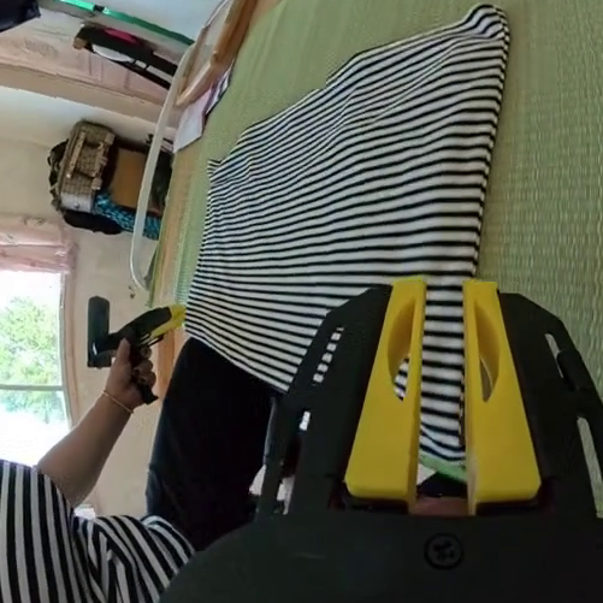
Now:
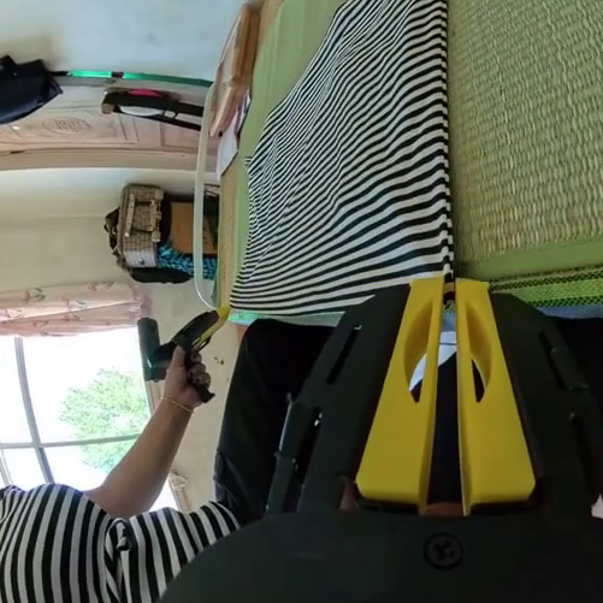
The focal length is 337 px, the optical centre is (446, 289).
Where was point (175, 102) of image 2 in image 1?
[148, 53]
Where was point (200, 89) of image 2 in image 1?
[178, 45]
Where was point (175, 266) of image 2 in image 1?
[109, 217]
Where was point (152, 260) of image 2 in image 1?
[87, 206]
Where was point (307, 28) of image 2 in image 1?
[313, 37]
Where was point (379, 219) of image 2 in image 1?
hidden
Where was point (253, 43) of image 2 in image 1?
[247, 19]
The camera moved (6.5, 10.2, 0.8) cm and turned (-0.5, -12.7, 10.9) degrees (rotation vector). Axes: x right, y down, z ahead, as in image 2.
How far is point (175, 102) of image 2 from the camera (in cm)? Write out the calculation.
In image 1: (148, 53)
Lens distortion: too large to triangulate
Depth by eye: about 111.0 cm
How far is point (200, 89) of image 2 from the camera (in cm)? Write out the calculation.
In image 1: (178, 45)
Lens distortion: too large to triangulate
Depth by eye: about 113.8 cm
